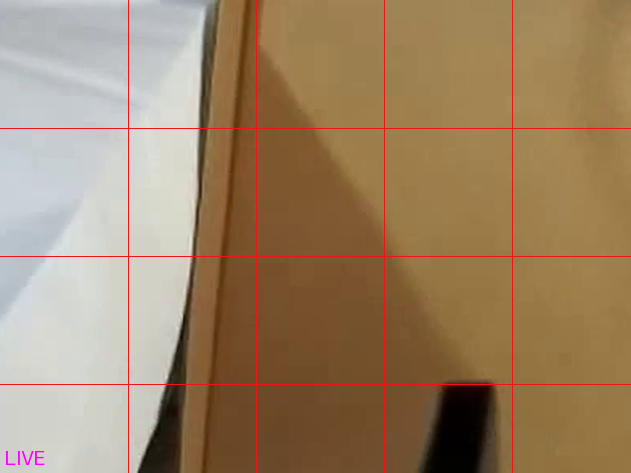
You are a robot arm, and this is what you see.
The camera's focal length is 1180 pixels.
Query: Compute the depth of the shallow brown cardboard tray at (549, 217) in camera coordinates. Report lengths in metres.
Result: 0.608
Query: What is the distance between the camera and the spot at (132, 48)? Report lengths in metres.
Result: 0.519
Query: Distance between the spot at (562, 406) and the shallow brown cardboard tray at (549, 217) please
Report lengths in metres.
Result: 0.119
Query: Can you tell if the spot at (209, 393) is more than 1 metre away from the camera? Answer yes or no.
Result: No
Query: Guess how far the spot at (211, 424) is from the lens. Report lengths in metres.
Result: 0.685
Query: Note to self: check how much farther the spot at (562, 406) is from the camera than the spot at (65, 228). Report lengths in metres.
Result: 0.269
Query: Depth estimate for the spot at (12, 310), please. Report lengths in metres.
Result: 0.352
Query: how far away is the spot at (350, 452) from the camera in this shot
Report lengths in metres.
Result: 0.684
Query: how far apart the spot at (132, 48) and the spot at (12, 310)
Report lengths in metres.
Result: 0.193
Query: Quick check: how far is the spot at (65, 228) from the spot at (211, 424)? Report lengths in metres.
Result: 0.318
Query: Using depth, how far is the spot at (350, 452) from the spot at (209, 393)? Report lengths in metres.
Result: 0.085
